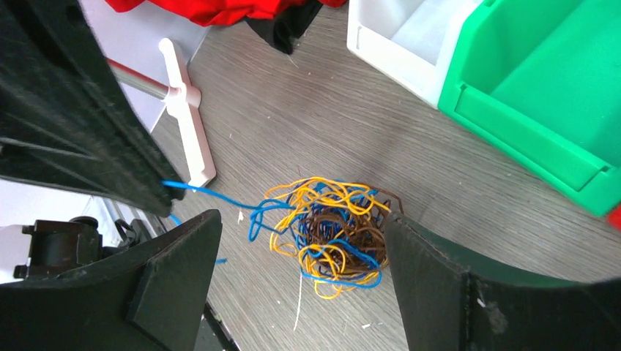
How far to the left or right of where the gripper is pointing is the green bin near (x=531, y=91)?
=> right by 16.8cm
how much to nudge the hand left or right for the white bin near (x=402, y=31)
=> right by 9.9cm
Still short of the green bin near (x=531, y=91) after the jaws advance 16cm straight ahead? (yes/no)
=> no
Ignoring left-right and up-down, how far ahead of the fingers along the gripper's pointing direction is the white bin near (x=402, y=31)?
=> 23.3cm
